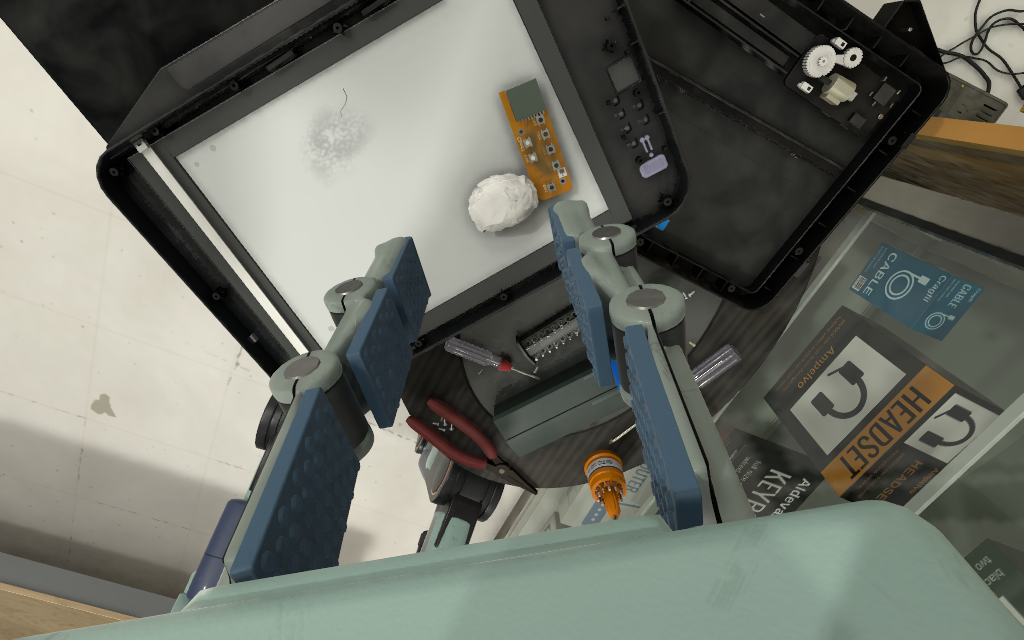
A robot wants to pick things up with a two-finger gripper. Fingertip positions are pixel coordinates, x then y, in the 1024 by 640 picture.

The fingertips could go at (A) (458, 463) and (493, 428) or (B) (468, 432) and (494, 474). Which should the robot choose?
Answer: A

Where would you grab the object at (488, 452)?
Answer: [[458, 466], [505, 439]]

